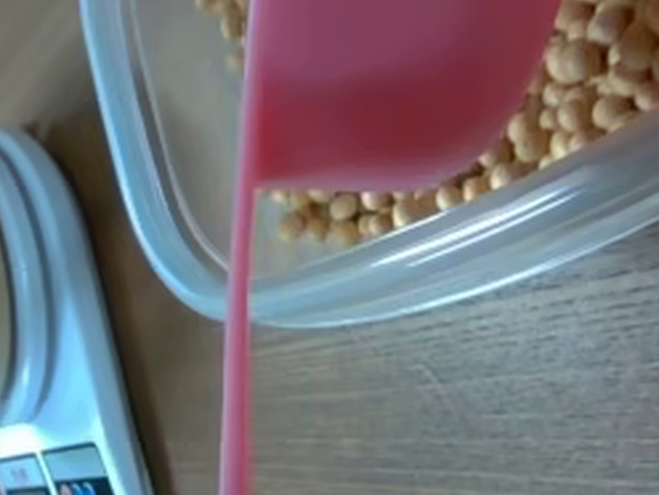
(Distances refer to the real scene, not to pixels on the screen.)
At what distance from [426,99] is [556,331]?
11.1 cm

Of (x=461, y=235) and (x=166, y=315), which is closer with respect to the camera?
(x=461, y=235)

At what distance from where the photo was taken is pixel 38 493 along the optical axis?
418 millimetres

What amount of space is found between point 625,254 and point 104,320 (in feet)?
0.775

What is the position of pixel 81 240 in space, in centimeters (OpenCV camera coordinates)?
(-10.8, -0.3, 36.5)

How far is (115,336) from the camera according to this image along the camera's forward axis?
0.372 metres

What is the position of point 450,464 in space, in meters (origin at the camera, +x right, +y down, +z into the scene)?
(0.032, 0.058, 0.235)

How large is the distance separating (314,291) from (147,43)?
0.082 m

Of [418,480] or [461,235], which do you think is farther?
[418,480]

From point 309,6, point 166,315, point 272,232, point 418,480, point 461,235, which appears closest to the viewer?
point 309,6

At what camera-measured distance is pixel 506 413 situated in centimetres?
21.9

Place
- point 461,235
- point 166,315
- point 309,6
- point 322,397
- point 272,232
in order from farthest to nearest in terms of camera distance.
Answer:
point 166,315 → point 322,397 → point 272,232 → point 461,235 → point 309,6

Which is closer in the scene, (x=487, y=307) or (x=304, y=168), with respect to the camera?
(x=304, y=168)

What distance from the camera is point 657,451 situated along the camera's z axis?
0.190m

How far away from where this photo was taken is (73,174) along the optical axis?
385 mm

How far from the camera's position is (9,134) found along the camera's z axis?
1.265ft

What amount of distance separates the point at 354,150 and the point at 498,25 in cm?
2.3

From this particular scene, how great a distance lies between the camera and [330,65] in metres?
0.104

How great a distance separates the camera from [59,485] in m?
0.396

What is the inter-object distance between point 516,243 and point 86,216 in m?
0.288

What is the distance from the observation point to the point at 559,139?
0.492 ft

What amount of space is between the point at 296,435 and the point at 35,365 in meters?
0.139

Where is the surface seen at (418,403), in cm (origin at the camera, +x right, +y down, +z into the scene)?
(2.4, 4.3, 24.1)
